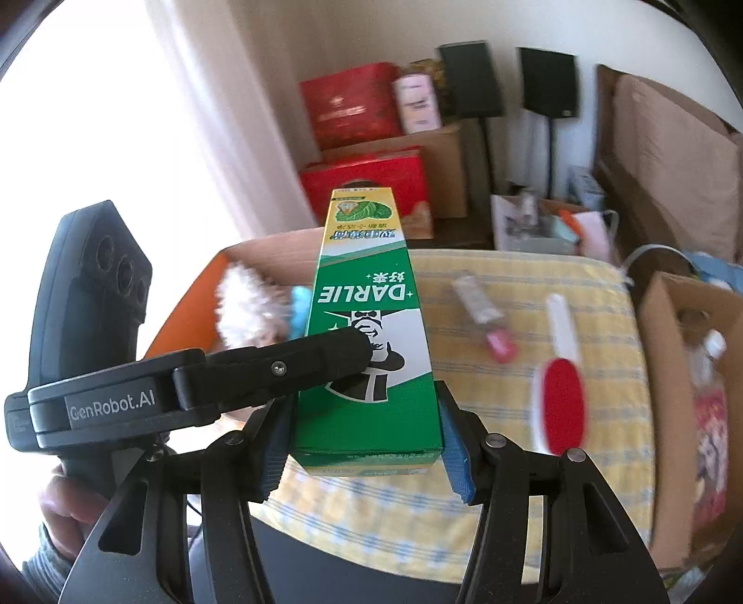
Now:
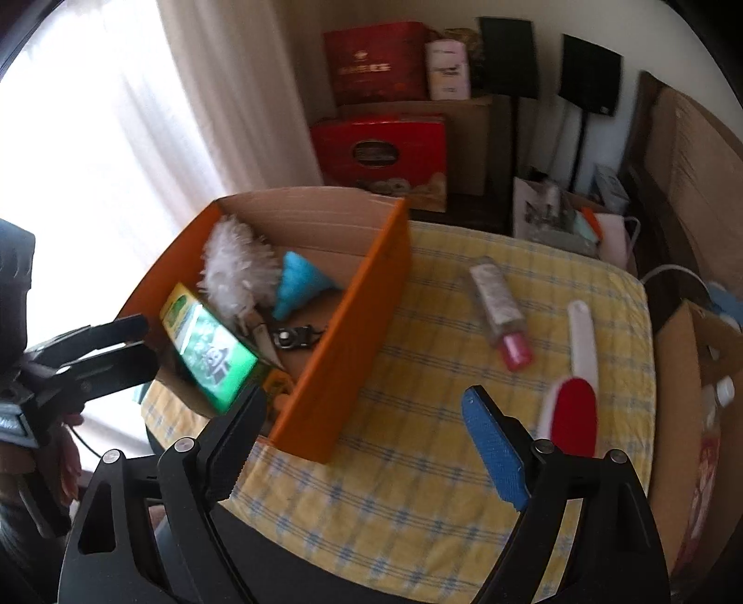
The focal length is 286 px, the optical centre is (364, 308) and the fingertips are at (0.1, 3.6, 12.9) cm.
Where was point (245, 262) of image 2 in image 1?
[258, 300]
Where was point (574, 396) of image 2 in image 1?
[559, 377]
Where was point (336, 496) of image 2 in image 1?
[358, 490]
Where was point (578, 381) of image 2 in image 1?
[561, 363]
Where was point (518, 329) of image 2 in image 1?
[500, 326]
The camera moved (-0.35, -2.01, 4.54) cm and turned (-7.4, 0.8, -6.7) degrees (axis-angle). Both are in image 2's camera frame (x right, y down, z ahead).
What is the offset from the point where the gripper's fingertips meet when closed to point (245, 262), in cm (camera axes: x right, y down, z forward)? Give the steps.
Same point in image 1: (258, 300)
Lens distortion: too large to triangulate
Depth by eye: about 29.2 cm
Right of the camera: about -13.0 cm
Down from the camera: about -5.0 cm
Offset = (right, down, depth) - fingertips = (-13.0, -5.0, 29.2) - (0.1, 3.6, 12.9) = (-13.1, -8.6, 16.3) cm
If I closed now, would that point be between the fingertips? no
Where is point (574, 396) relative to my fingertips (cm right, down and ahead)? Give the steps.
Same point in image 1: (559, 377)
Lens distortion: too large to triangulate
Depth by eye: about 18.5 cm
Right of the camera: about 17.8 cm
Down from the camera: about 7.5 cm
Offset = (right, down, depth) - fingertips = (17.8, 7.5, 18.5) - (0.1, 3.6, 12.9) = (17.7, 3.9, 5.6) cm
If I closed now, would that point be between the fingertips? no
